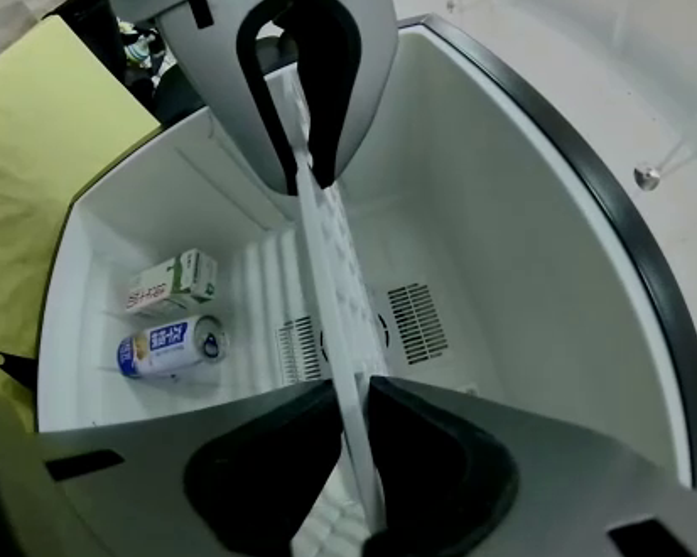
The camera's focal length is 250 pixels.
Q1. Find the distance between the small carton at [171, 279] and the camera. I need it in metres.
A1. It's about 0.249 metres away.

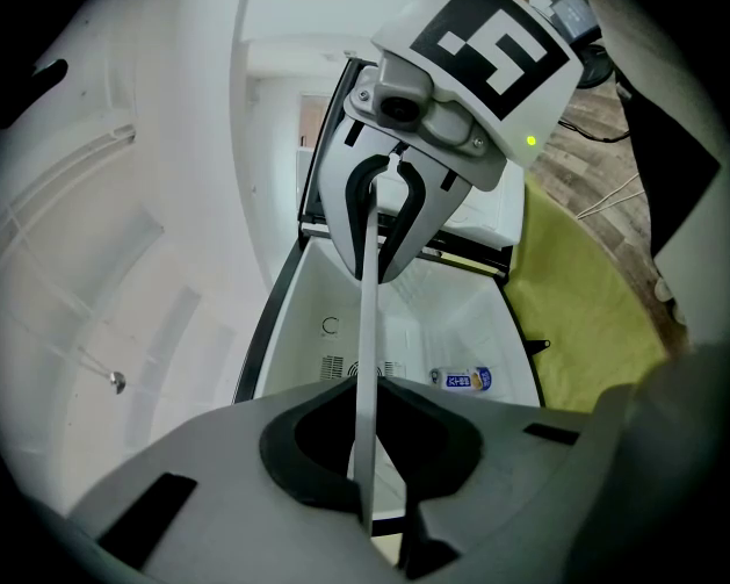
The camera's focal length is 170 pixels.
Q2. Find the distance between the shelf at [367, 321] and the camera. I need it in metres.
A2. It's about 0.101 metres away.

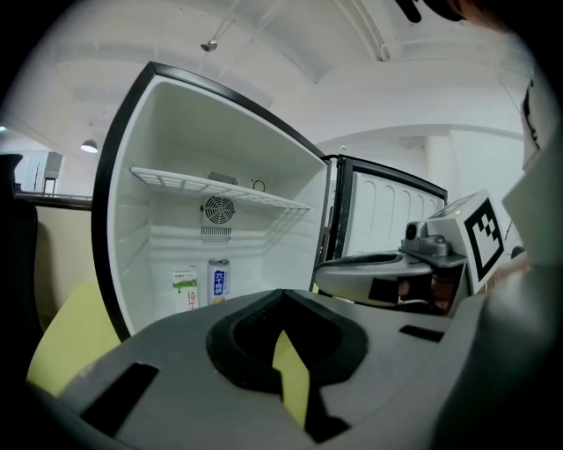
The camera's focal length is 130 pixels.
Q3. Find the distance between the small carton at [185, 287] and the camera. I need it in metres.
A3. It's about 0.212 metres away.

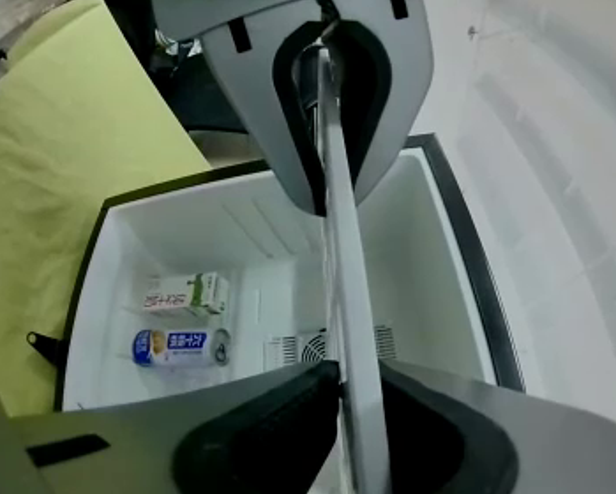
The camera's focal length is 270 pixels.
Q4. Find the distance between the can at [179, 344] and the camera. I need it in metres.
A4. It's about 0.320 metres away.

